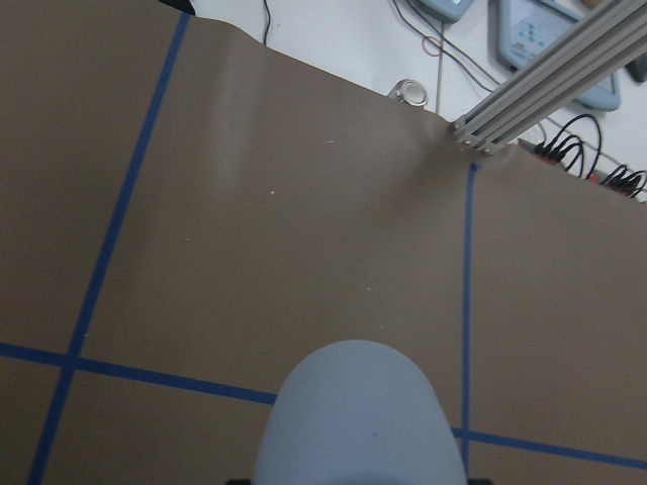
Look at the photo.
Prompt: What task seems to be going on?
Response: No clear task can be made out, though a smooth grey rounded object is close to the camera above a taped brown surface.

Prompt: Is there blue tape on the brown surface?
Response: Yes, in several lines.

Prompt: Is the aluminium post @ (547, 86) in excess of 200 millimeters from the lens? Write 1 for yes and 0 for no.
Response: 1

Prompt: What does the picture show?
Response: A brown surface marked with blue lines, with a rounded grey object in the foreground and a metal post, cables and grey devices at the top right.

